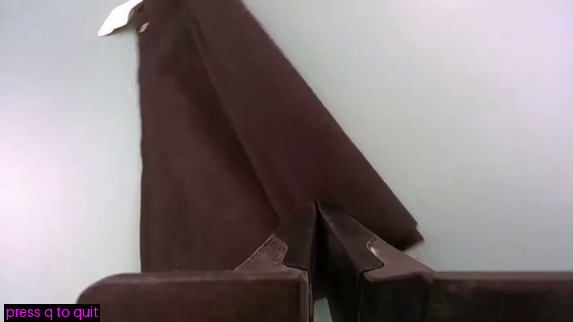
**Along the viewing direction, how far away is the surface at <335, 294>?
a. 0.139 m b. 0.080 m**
b

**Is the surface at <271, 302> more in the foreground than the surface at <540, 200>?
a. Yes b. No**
a

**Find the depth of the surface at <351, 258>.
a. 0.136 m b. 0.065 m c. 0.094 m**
b

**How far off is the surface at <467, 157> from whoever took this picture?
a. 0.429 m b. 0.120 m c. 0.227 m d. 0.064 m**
b

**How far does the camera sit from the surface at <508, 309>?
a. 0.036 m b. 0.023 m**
a

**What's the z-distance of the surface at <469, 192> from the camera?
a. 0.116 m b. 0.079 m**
a

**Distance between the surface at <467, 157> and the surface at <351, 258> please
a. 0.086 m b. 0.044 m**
a

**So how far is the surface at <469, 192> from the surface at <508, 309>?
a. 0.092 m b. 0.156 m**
a

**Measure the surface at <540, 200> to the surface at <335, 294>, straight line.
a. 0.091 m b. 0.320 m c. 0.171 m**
a

